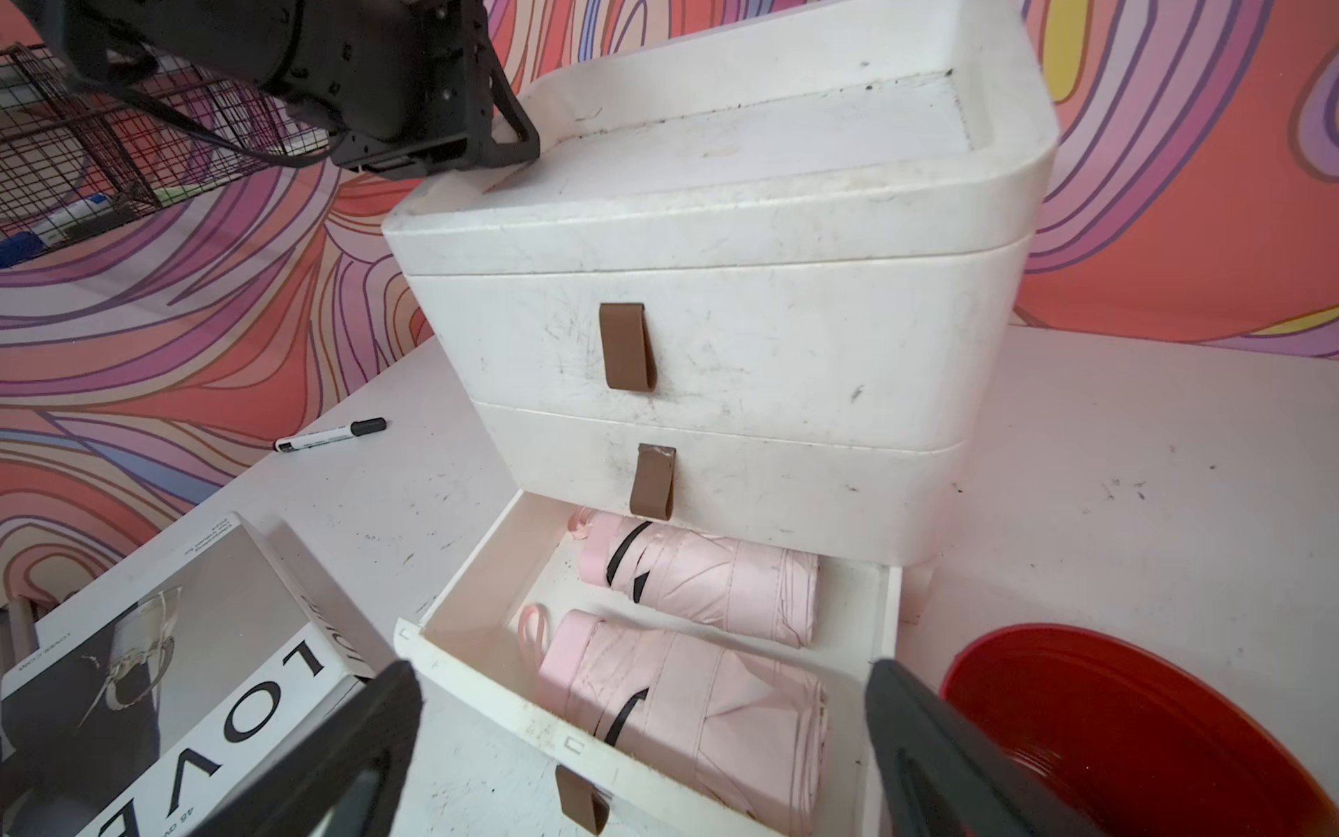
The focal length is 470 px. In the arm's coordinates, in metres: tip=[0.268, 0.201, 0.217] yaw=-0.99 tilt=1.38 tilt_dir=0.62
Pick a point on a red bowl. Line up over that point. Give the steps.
Red bowl: at (1132, 739)
Where the gripper would land: below the picture
Gap right in the picture: about 0.160 m
Gap up in the picture: about 0.028 m
Picture right, in the arm's axes = (cos(yaw), sin(yaw)) = (cos(-0.99), sin(-0.99)) = (0.549, -0.836)
Picture up, in the arm's axes = (-sin(yaw), cos(yaw)) = (0.836, 0.549)
Move = gap right * picture right + gap up * picture up = 0.160 * (0.549, -0.836) + 0.028 * (0.836, 0.549) = (0.111, -0.118) m
New position = tip + move = (0.268, 0.201) + (0.111, -0.118) = (0.379, 0.083) m
Length of the move = sqrt(0.111^2 + (-0.118)^2) = 0.162 m
Lined up to begin with (within 0.02 m)? 0.162 >= 0.02, so no
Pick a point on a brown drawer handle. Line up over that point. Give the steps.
Brown drawer handle: at (630, 364)
Where the gripper would land: below the picture
Gap right in the picture: about -0.011 m
Gap up in the picture: about 0.131 m
Picture right, in the arm's axes = (cos(yaw), sin(yaw)) = (cos(-0.99), sin(-0.99)) = (0.549, -0.836)
Picture up, in the arm's axes = (-sin(yaw), cos(yaw)) = (0.836, 0.549)
Move = gap right * picture right + gap up * picture up = -0.011 * (0.549, -0.836) + 0.131 * (0.836, 0.549) = (0.103, 0.081) m
New position = tip + move = (0.268, 0.201) + (0.103, 0.081) = (0.371, 0.282) m
Length of the move = sqrt(0.103^2 + 0.081^2) = 0.131 m
Lined up to begin with (within 0.02 m)? 0.131 >= 0.02, so no
